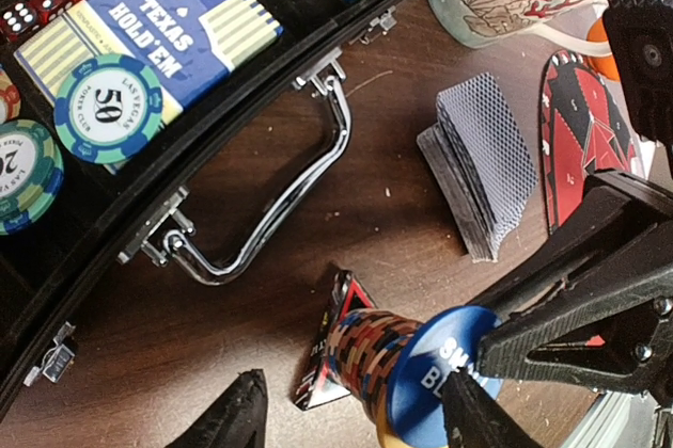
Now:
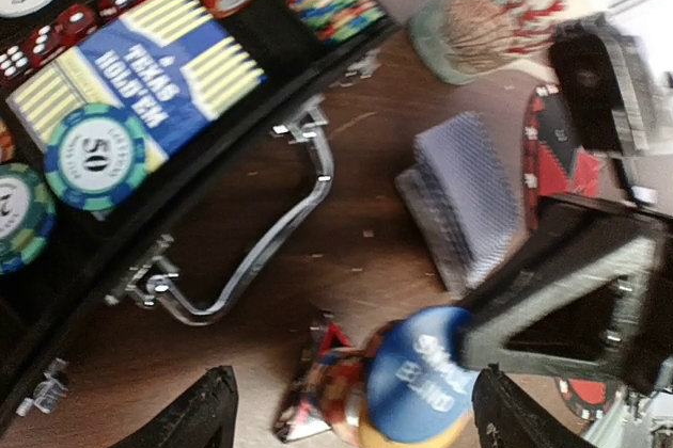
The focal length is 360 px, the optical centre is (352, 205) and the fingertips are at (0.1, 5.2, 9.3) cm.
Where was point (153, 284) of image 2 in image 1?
[169, 240]
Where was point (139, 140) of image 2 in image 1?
[155, 89]
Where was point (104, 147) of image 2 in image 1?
[117, 98]
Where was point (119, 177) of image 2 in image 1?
[133, 128]
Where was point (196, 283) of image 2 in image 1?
[212, 240]
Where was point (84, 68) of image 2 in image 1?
[96, 20]
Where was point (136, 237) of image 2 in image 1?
[151, 188]
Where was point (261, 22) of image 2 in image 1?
out of view
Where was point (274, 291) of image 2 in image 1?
[292, 250]
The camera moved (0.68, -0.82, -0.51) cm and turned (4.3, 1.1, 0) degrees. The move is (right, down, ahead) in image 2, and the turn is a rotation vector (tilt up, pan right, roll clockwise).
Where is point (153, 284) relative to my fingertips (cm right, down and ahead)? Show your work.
Match in image 1: (169, 240)
Lens distortion: too large to triangulate
Depth by eye ≈ 11.1 cm
Right of the camera ≈ -7.0 cm
Down from the camera ≈ 2.8 cm
Offset = (right, down, depth) − fingertips = (-7.0, 2.8, 11.1) − (0.1, 5.2, 9.3) = (-7.1, -2.4, 1.8) cm
Between the fingers? no
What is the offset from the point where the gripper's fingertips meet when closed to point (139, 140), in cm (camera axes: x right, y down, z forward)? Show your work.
Match in image 1: (155, 89)
Lens distortion: too large to triangulate
Depth by eye ≈ 11.4 cm
Right of the camera ≈ -7.7 cm
Down from the camera ≈ -2.4 cm
Offset = (right, down, depth) − fingertips = (-7.7, -2.4, 11.4) − (0.1, 5.2, 9.3) = (-7.8, -7.6, 2.1) cm
Between the fingers? no
